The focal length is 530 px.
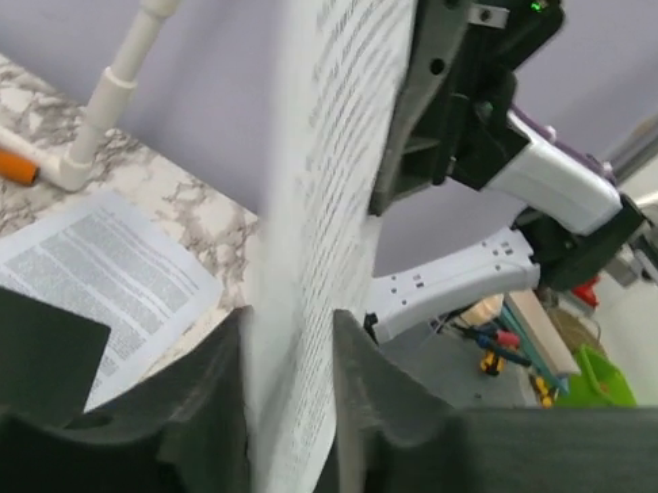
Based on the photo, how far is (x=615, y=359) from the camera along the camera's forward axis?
2.63 metres

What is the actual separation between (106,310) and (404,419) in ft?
1.84

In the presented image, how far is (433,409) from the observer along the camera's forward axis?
0.257ft

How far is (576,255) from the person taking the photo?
55.3 cm

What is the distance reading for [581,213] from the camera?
51.8 cm

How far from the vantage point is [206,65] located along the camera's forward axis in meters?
0.77

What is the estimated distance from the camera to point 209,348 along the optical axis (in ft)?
0.36

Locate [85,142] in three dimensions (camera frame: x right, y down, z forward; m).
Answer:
(-0.281, -0.120, 0.605)

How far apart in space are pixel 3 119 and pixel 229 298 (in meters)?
0.37

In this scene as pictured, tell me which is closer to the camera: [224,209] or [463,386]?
[224,209]

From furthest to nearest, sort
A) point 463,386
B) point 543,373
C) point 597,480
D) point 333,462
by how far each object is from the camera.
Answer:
point 543,373
point 463,386
point 333,462
point 597,480

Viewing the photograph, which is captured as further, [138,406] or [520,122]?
[520,122]

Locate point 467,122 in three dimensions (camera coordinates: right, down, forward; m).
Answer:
(0.097, -0.086, 0.373)

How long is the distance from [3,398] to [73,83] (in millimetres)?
524

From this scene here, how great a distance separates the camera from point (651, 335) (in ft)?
8.31

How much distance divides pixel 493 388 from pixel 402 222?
336 mm

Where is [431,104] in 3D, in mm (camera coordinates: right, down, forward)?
(53, -73, 276)

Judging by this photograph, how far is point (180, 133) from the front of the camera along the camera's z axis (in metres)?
0.83

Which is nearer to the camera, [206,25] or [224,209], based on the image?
[206,25]

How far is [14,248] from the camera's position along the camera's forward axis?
552mm

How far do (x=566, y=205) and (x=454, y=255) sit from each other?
0.13 metres

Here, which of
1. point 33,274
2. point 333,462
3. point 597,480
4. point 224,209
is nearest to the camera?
point 597,480

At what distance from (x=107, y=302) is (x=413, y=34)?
18.16 inches
